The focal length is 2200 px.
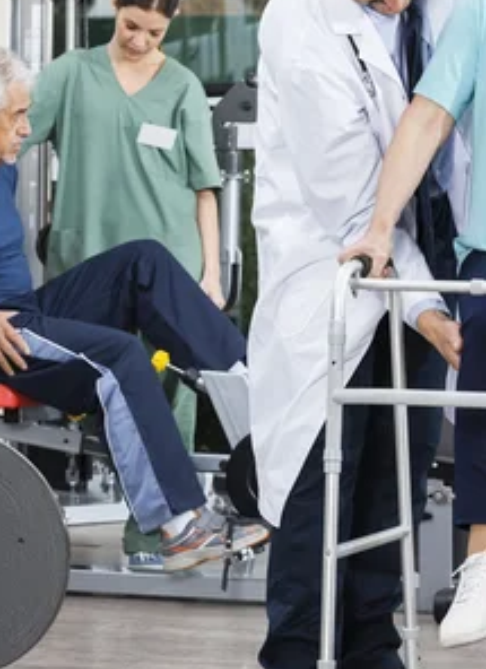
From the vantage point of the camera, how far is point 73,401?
470cm

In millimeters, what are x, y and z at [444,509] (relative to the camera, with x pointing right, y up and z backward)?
(441, -384, -4853)

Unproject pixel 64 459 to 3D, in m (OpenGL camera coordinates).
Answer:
(-0.45, -0.32, -5.64)

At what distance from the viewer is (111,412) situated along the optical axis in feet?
15.4

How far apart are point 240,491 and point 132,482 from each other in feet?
0.86

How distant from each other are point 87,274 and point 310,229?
1597mm

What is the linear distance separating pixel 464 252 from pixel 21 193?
2.74m

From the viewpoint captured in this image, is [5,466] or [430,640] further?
[430,640]

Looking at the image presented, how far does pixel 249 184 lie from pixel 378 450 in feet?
11.0

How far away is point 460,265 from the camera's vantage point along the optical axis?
137 inches

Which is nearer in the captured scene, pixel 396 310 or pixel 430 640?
pixel 396 310

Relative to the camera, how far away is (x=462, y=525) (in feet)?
10.8

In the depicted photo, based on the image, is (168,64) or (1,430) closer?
(1,430)

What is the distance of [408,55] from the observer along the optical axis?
3514 mm

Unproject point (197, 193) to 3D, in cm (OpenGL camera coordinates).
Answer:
(-12, 36, -564)

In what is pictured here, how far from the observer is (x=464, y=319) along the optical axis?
3379mm

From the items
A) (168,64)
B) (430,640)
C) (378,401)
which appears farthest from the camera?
(168,64)

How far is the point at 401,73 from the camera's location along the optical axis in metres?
3.50

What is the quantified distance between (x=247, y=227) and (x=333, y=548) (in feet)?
12.7

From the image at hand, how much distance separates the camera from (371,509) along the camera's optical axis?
145 inches

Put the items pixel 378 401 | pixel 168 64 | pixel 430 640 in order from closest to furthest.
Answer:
pixel 378 401, pixel 430 640, pixel 168 64

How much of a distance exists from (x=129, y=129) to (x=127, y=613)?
1.30 meters

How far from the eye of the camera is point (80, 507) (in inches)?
240
